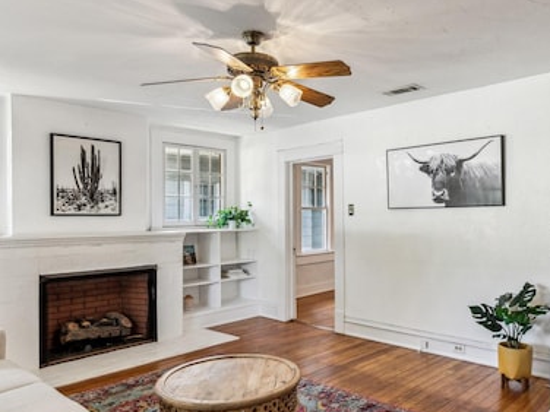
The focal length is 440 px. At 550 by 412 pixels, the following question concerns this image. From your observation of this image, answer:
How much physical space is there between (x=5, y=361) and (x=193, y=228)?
2.98 meters

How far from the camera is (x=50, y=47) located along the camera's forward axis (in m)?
3.14

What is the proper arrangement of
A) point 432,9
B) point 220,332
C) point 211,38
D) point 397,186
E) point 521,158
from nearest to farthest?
1. point 432,9
2. point 211,38
3. point 521,158
4. point 397,186
5. point 220,332

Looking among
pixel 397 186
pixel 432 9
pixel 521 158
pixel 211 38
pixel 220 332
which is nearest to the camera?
pixel 432 9

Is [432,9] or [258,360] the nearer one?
[432,9]

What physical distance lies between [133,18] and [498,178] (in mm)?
2976

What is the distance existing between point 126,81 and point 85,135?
1263 millimetres

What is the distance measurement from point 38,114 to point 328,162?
4.55m

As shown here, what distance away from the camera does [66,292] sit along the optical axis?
4774mm

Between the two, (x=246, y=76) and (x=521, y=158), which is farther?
(x=521, y=158)

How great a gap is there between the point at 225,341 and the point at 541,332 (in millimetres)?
3101

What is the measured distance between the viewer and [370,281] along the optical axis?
464cm

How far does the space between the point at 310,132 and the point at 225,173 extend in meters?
1.52

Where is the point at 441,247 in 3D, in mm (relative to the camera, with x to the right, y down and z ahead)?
(1594, 399, 3992)

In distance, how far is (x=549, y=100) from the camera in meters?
3.24

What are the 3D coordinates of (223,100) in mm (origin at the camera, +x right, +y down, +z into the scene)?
(-291, -632, 2708)

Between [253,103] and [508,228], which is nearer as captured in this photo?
[253,103]

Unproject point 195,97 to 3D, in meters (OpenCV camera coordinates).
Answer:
(-0.71, -1.01, 4.26)

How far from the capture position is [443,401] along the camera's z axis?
295 cm

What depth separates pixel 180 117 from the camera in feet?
17.1

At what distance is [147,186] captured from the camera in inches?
211

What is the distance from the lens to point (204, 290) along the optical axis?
5.99 metres

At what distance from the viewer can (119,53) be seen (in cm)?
318
